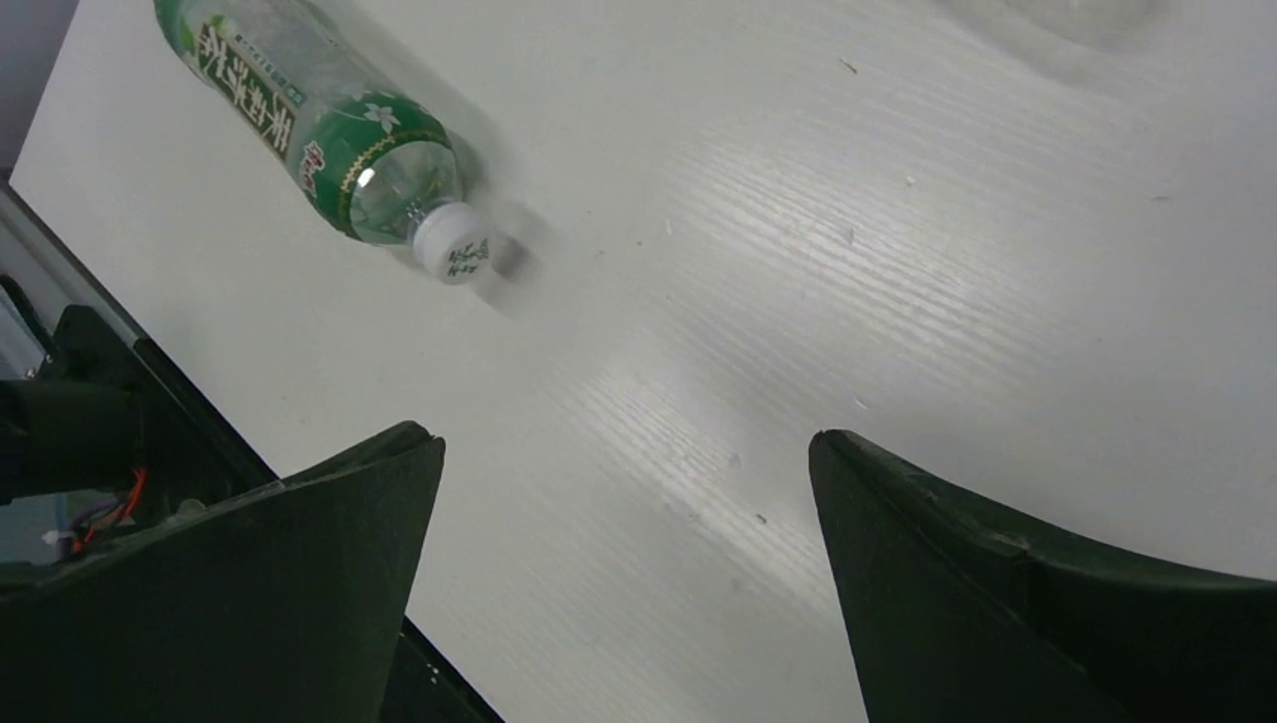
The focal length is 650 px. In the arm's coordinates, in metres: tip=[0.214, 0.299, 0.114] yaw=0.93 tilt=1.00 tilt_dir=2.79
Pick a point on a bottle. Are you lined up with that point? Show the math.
Bottle: pixel (360, 143)
Where the gripper would land, going straight down: (740, 424)
Offset right in the picture ≈ -0.134 m
Offset up in the picture ≈ 0.108 m
Picture right, in the arm's axes = (cos(yaw), sin(yaw)) = (cos(0.93), sin(0.93)) = (0.598, 0.802)
Picture up, in the arm's axes = (-sin(yaw), cos(yaw)) = (-0.802, 0.598)
Move = offset right × picture right + offset up × picture up = -0.134 × (0.598, 0.802) + 0.108 × (-0.802, 0.598) = (-0.167, -0.043) m
Target = tip + move = (0.214, 0.299) + (-0.167, -0.043) = (0.047, 0.256) m
Length of the move = √((-0.167)² + (-0.043)²) = 0.172 m
Lined up (within 0.02 m)? 0.172 ≥ 0.02, so no
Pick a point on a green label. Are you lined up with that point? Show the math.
Green label: pixel (259, 101)
Where the gripper would land, going straight down: (740, 424)
Offset right in the picture ≈ -0.194 m
Offset up in the picture ≈ 0.137 m
Picture right, in the arm's axes = (cos(yaw), sin(yaw)) = (cos(0.93), sin(0.93)) = (0.598, 0.802)
Picture up, in the arm's axes = (-sin(yaw), cos(yaw)) = (-0.802, 0.598)
Move = offset right × picture right + offset up × picture up = -0.194 × (0.598, 0.802) + 0.137 × (-0.802, 0.598) = (-0.226, -0.074) m
Target = tip + move = (0.214, 0.299) + (-0.226, -0.074) = (-0.012, 0.225) m
Length of the move = √((-0.226)² + (-0.074)²) = 0.238 m
Lined up (within 0.02 m)? 0.238 ≥ 0.02, so no
